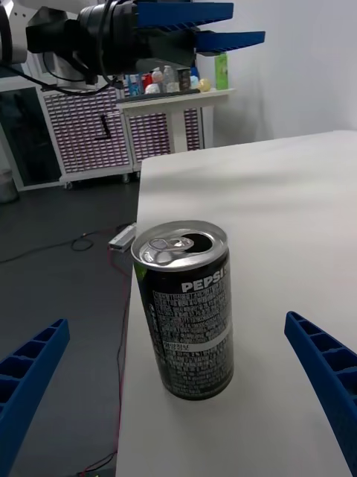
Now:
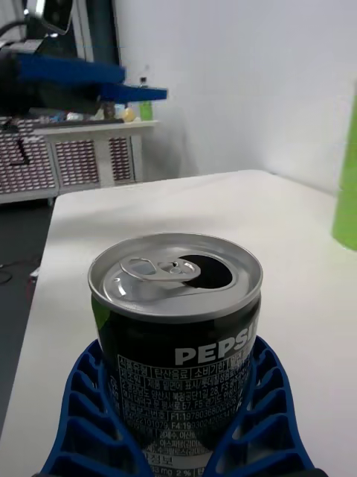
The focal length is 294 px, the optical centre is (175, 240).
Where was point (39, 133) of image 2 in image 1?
[121, 107]
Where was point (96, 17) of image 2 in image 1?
out of view
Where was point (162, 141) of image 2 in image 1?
[236, 111]
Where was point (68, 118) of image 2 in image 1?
[146, 92]
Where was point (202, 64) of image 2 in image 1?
[286, 18]
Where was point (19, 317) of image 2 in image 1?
[101, 279]
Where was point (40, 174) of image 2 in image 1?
[116, 150]
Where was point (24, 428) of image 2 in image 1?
hidden
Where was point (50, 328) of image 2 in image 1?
hidden
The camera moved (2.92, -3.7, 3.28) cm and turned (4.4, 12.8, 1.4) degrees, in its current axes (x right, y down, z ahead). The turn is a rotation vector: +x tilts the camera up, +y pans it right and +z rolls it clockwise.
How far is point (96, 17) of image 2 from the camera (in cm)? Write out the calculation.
In image 1: out of view, so can't triangulate
Depth by eye ≈ 301.2 cm
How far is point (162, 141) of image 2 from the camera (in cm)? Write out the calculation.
In image 1: (236, 111)
Lens distortion: small
Corrected for the turn = (236, 111) rotated by (-4.4, -12.8, -1.4) degrees = (166, 139)
Disparity in x = 166 - 162 = 4 px, too small to triangulate
Depth by eye ≈ 202.5 cm
